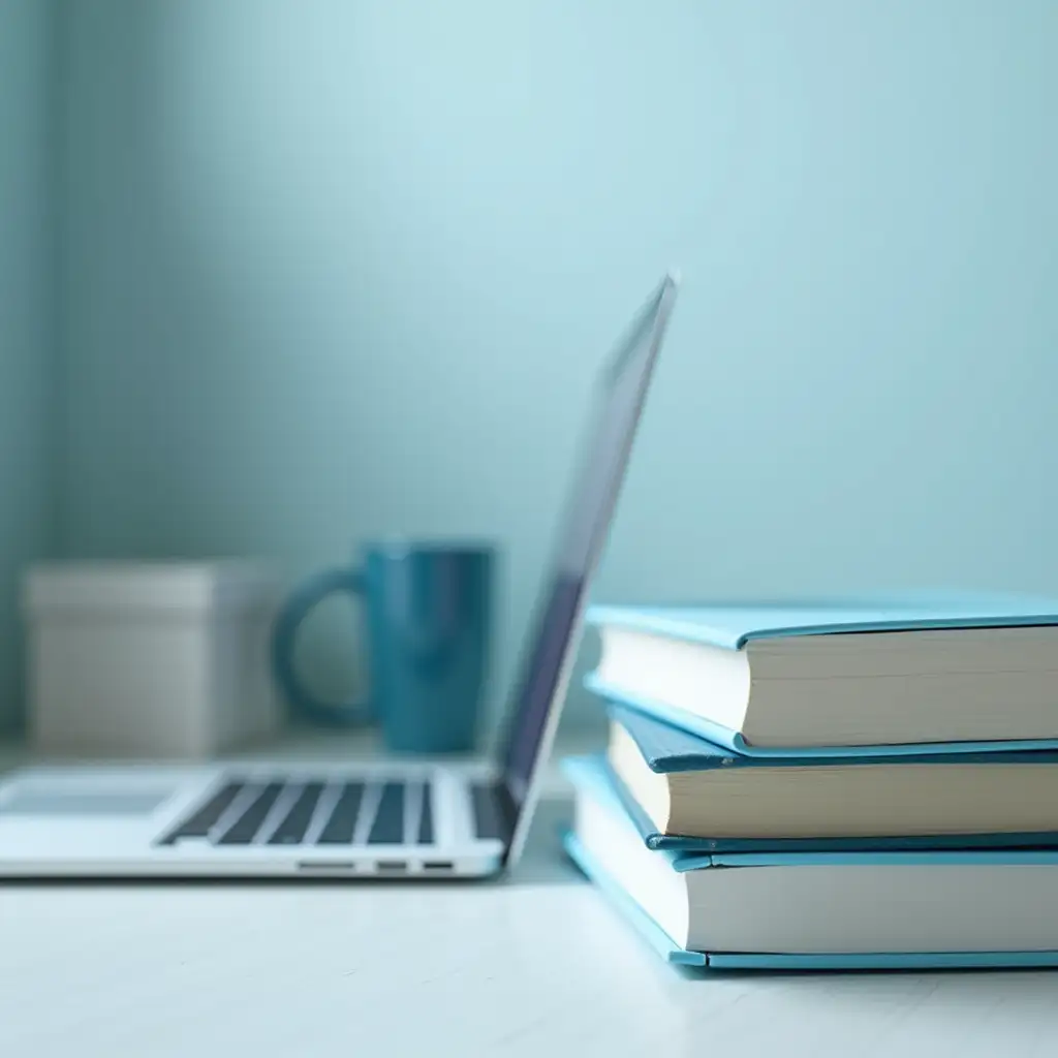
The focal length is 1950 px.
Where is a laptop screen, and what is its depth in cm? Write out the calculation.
Pixel: (579, 547)
Endpoints: (511, 809), (667, 276)
Apparent size = √((667 − 511)² + (809 − 276)²) = 555 px
Actual size ≈ 22.1 cm
Distance from the camera = focal length × actual size ÷ apparent size = 1950 × 22.1 ÷ 555 = 77.6 cm
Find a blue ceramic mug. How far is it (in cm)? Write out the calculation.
Pixel: (405, 643)
Endpoints: (382, 736), (445, 545)
Apparent size = √((445 − 382)² + (736 − 545)²) = 201 px
Actual size ≈ 10.0 cm
Distance from the camera = focal length × actual size ÷ apparent size = 1950 × 10.0 ÷ 201 = 97.0 cm
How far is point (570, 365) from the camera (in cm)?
108.3
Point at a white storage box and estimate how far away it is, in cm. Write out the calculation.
Pixel: (148, 657)
Endpoints: (28, 657), (267, 657)
Apparent size = 267 − 28 = 239 px
Actual size ≈ 11.9 cm
Distance from the camera = focal length × actual size ÷ apparent size = 1950 × 11.9 ÷ 239 = 97.1 cm
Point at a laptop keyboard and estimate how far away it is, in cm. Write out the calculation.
Pixel: (313, 813)
Endpoints: (163, 837), (476, 799)
Apparent size = √((476 − 163)² + (837 − 799)²) = 315 px
Actual size ≈ 12.5 cm
Distance from the camera = focal length × actual size ÷ apparent size = 1950 × 12.5 ÷ 315 = 77.4 cm
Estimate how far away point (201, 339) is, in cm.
109.5
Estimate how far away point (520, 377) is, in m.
1.086
